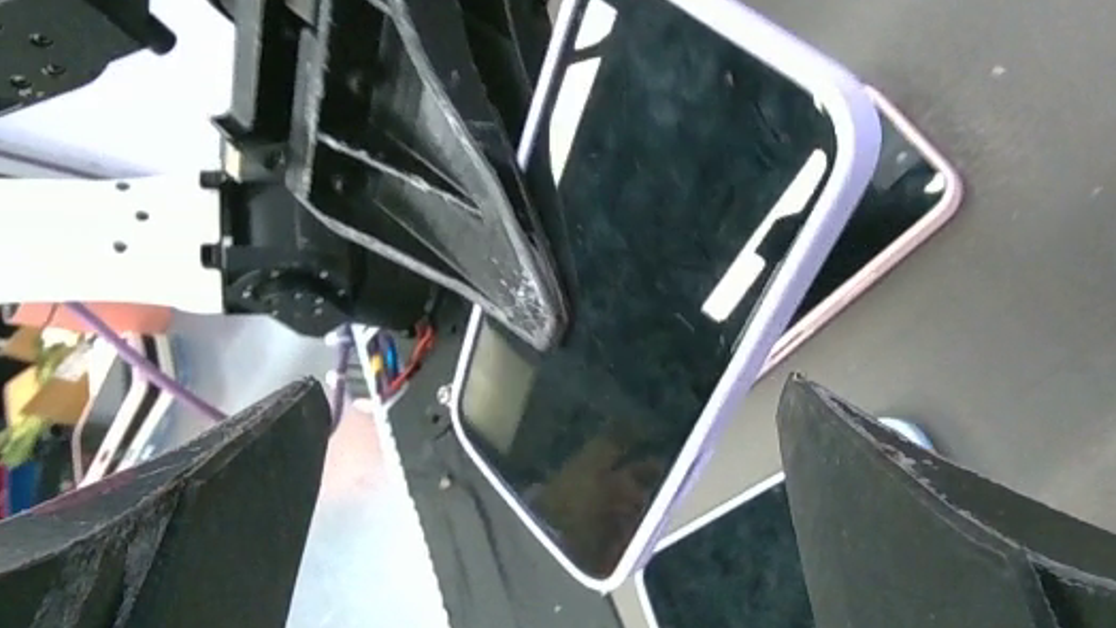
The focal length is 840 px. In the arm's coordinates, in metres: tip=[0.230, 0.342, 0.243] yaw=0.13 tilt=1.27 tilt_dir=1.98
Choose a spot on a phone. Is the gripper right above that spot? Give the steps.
Phone: at (699, 150)
Going straight down, the gripper lands at: (689, 423)
Error right in the picture ≈ 0.021 m
Error up in the picture ≈ 0.049 m
Picture right, in the arm's axes = (cos(yaw), sin(yaw)) = (cos(0.13), sin(0.13)) = (0.992, 0.130)
Picture up, in the arm's axes = (-sin(yaw), cos(yaw)) = (-0.130, 0.992)
Move = error right × picture right + error up × picture up = 0.021 × (0.992, 0.130) + 0.049 × (-0.130, 0.992) = (0.014, 0.051) m
Target = tip + move = (0.230, 0.342) + (0.014, 0.051) = (0.244, 0.393) m
Distance to move = √(0.014² + 0.051²) = 0.053 m
Lined up (within 0.02 m)? 0.053 ≥ 0.02, so no
